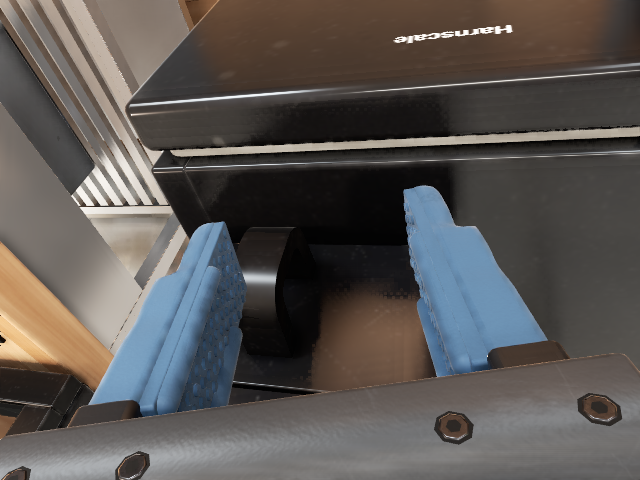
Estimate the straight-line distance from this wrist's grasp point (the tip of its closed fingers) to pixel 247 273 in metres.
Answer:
0.17

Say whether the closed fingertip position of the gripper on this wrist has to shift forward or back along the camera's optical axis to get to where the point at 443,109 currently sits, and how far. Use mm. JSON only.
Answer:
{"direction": "forward", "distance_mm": 177}

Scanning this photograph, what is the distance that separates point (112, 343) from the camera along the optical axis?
2.543 feet

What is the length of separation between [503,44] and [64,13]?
0.72m

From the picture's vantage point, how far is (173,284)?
0.390ft

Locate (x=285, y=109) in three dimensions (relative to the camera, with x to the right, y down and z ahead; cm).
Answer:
(-2.7, -10.2, 35.6)

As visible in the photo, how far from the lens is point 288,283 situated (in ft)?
1.29

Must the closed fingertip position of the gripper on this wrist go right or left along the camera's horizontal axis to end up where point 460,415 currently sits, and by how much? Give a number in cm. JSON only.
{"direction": "right", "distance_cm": 1.8}

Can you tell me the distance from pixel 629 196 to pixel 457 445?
371mm

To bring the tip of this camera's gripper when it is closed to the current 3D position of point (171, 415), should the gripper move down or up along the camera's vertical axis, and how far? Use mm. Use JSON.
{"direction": "down", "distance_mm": 26}

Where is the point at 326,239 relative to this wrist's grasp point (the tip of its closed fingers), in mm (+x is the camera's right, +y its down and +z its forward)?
(6, -1, 299)

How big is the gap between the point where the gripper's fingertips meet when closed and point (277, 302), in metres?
0.16

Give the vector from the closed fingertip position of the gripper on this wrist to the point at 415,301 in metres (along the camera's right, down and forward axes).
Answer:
(0.074, 0.048, 0.202)

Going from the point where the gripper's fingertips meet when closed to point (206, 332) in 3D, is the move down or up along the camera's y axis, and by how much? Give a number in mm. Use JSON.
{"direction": "down", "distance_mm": 23}

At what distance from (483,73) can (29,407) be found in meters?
0.67

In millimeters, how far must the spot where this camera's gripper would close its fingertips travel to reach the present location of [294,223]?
292

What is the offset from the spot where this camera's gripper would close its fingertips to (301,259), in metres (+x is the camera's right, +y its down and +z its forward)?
(-0.015, 0.015, 0.212)

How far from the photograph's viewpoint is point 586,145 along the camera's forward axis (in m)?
0.34

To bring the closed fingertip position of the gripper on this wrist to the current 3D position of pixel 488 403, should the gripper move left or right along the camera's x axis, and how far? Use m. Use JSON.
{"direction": "right", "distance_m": 0.022}

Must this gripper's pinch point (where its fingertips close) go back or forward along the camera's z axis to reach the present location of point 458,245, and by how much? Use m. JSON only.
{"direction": "back", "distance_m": 0.044}
